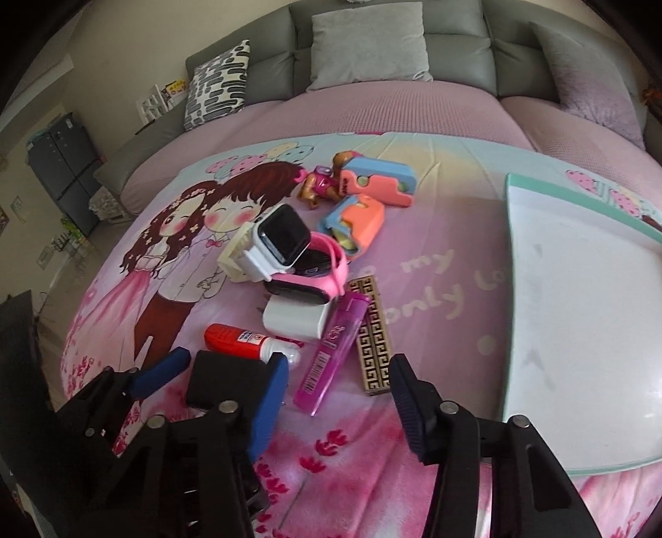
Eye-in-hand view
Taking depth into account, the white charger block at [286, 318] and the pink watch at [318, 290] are 3 cm apart.
